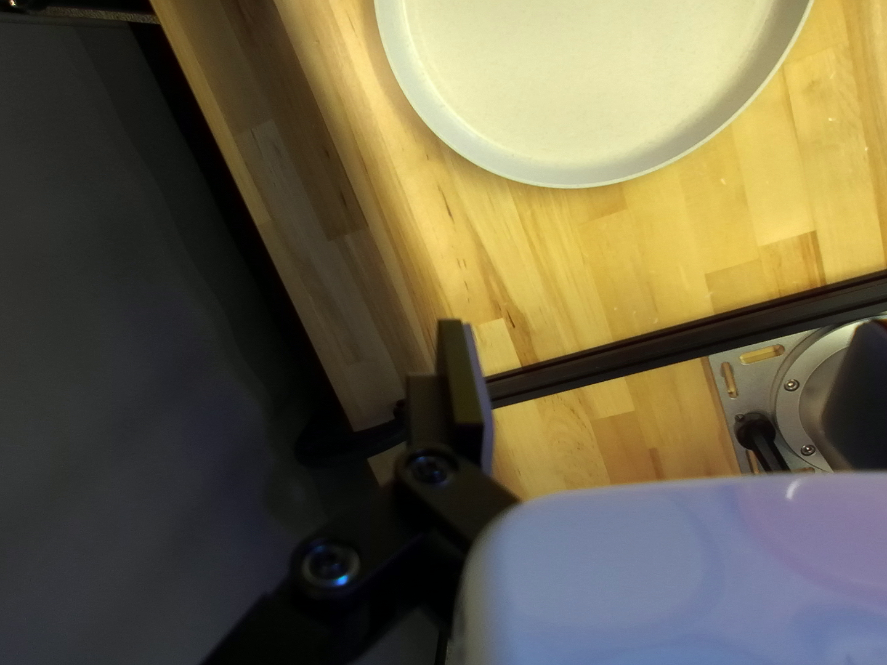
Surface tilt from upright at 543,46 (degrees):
89
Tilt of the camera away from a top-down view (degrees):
24
